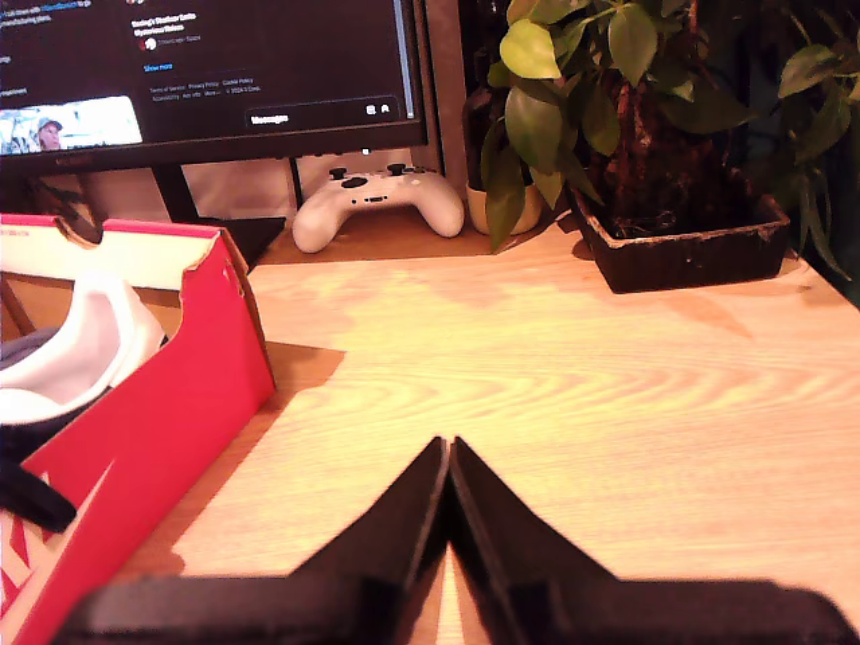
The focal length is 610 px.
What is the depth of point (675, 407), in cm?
33.4
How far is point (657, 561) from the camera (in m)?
0.256
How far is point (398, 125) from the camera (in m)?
0.425
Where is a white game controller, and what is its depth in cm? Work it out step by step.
Location: (401, 187)
Edge pixels: (297, 213), (458, 195)
Size in pixels = √((458 − 297)² + (213 − 195)²) = 162 px
Real size ≈ 14.9 cm
Depth = focal length × real size / size in pixels = 610 × 14.9 / 162 = 56.1 cm
